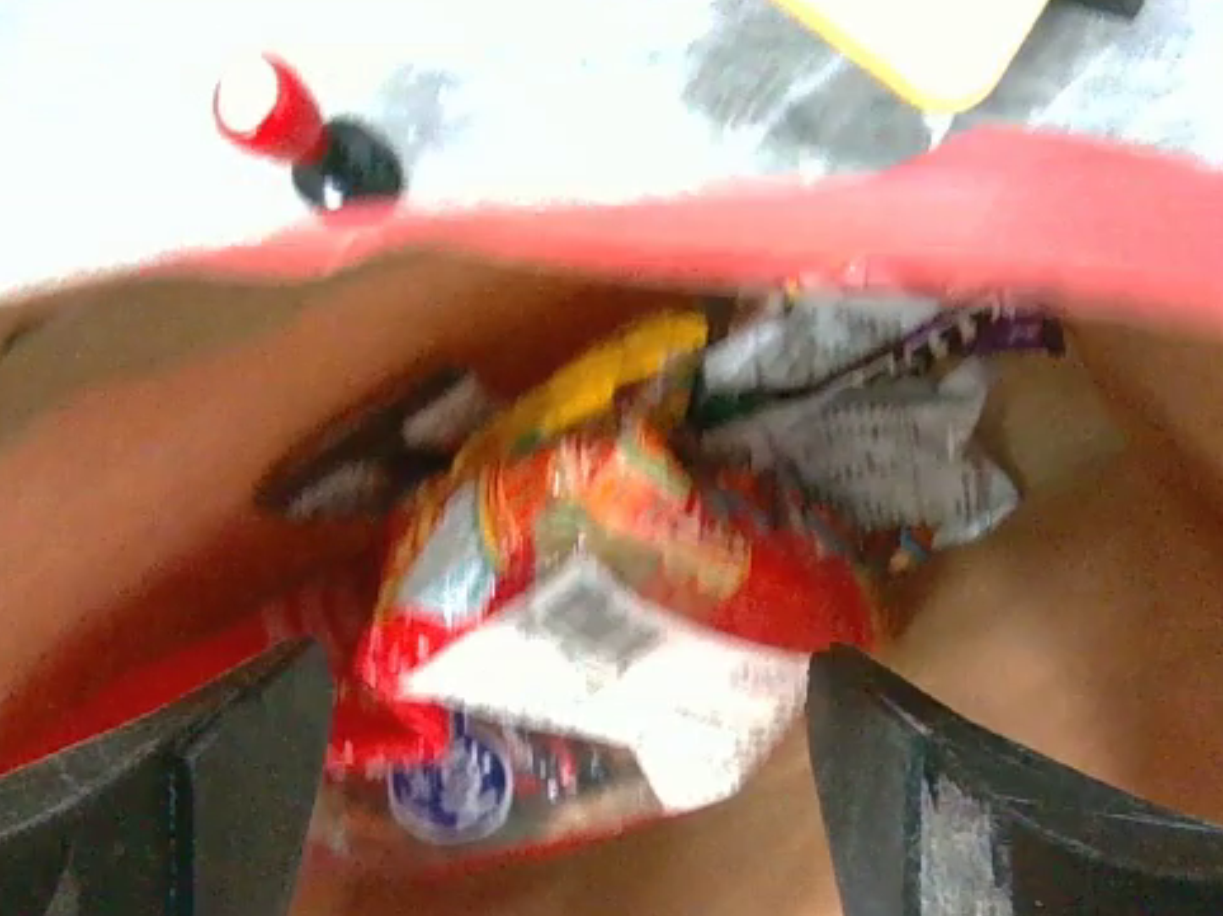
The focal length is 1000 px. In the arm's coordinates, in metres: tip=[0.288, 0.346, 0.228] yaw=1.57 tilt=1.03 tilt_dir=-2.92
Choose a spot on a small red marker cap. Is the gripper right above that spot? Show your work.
Small red marker cap: at (267, 112)
Spot straight below the gripper: (803, 657)
Offset right in the image ≈ -0.171 m
Offset up in the image ≈ 0.189 m
Image right, in the arm's axes = (cos(yaw), sin(yaw)) = (cos(1.57), sin(1.57)) = (0.001, 1.000)
Image up, in the arm's axes = (-sin(yaw), cos(yaw)) = (-1.000, 0.001)
Move = offset right · image right + offset up · image up = -0.171 · (0.001, 1.000) + 0.189 · (-1.000, 0.001) = (-0.189, -0.171) m
Target = tip + move = (0.288, 0.346) + (-0.189, -0.171) = (0.099, 0.175) m
Distance to move = √((-0.189)² + (-0.171)²) = 0.255 m
Lined up (within 0.02 m)? 0.255 ≥ 0.02, so no
